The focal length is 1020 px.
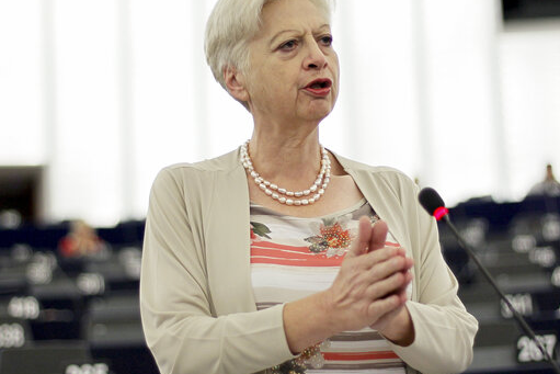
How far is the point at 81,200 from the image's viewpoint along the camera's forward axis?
1781 cm

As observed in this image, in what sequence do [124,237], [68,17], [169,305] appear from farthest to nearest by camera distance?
[68,17] → [124,237] → [169,305]

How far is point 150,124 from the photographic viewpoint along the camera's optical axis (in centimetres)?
1804

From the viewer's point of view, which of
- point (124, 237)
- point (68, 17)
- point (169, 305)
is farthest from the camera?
point (68, 17)

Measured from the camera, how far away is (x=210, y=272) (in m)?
1.74

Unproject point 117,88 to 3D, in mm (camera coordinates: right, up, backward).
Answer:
(-2846, 1731, -17949)

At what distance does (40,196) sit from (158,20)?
3742 millimetres

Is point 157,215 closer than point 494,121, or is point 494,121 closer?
point 157,215

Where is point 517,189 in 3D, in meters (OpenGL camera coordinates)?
(4.31, -0.04, -18.57)

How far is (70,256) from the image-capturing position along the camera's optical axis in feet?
40.3

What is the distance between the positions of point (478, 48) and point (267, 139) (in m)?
17.5

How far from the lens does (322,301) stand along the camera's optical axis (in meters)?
1.58

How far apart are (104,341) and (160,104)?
1265cm

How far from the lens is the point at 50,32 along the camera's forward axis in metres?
17.9

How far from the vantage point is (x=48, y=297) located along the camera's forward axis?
7.60 m

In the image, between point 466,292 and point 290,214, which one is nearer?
point 290,214

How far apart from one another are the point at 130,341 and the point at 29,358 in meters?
0.76

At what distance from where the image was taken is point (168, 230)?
1767 mm

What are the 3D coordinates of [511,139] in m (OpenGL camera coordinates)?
(4.21, 0.86, -18.62)

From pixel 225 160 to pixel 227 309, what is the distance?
321mm

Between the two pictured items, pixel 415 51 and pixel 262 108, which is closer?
pixel 262 108

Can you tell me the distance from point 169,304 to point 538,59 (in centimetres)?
1799

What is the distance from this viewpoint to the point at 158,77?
18054 millimetres
